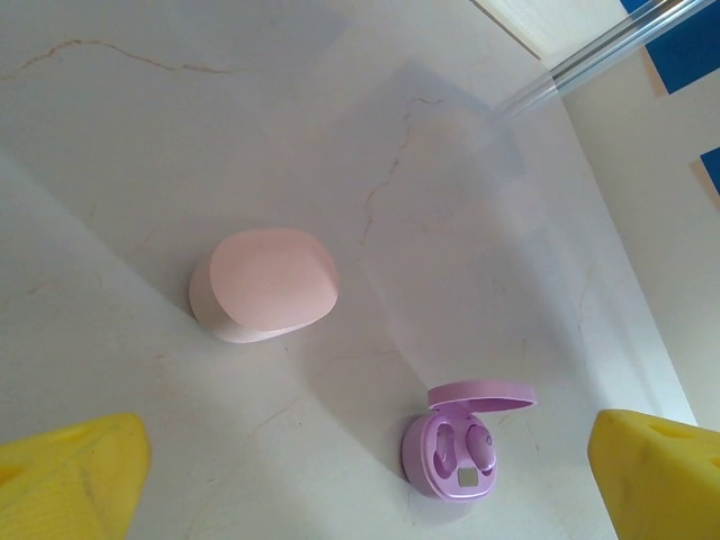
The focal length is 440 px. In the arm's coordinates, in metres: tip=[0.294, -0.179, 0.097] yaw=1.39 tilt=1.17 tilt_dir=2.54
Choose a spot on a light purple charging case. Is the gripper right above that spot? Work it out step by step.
Light purple charging case: at (448, 447)
Spot straight below the gripper: (195, 471)
Gap right in the picture: about 0.117 m
Gap up in the picture: about 0.018 m
Picture right, in the arm's axes = (cos(yaw), sin(yaw)) = (cos(1.39), sin(1.39)) = (0.180, 0.984)
Picture up, in the arm's axes = (-sin(yaw), cos(yaw)) = (-0.984, 0.180)
Move = gap right * picture right + gap up * picture up = 0.117 * (0.180, 0.984) + 0.018 * (-0.984, 0.180) = (0.003, 0.118) m
Target = tip + move = (0.294, -0.179) + (0.003, 0.118) = (0.297, -0.061) m
Distance to move = sqrt(0.003^2 + 0.118^2) = 0.118 m
Lined up (within 0.02 m)? 0.118 >= 0.02, so no
